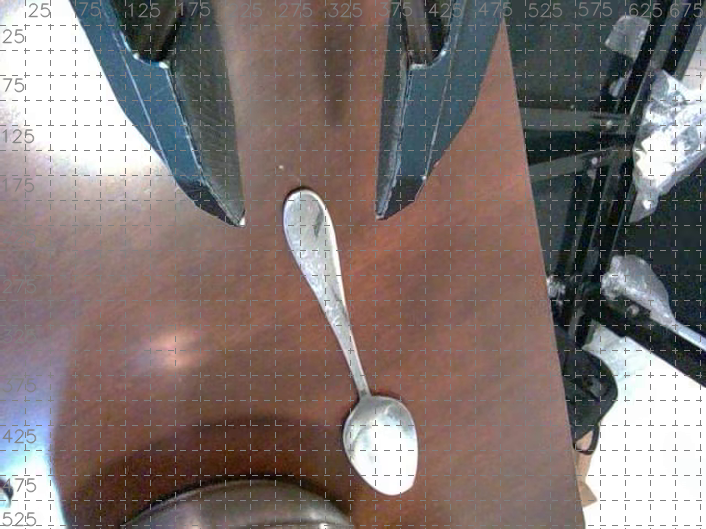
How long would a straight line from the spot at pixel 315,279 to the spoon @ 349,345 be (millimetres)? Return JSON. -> {"result_mm": 38}
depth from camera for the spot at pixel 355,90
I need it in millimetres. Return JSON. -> {"result_mm": 149}
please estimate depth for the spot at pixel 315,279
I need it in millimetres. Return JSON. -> {"result_mm": 170}
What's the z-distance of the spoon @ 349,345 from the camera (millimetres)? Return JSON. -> {"result_mm": 192}
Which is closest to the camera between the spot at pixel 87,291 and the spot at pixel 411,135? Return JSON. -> {"result": "spot at pixel 411,135"}
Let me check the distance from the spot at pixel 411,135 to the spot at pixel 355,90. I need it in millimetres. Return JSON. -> {"result_mm": 79}
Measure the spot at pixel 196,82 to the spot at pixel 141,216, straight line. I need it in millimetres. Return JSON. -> {"result_mm": 78}
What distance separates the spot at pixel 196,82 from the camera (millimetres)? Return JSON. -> {"result_mm": 76}
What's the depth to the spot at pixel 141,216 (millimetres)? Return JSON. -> {"result_mm": 140}
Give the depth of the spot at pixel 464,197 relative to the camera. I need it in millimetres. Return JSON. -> {"result_mm": 189}
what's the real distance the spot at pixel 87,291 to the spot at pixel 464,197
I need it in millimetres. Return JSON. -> {"result_mm": 145}
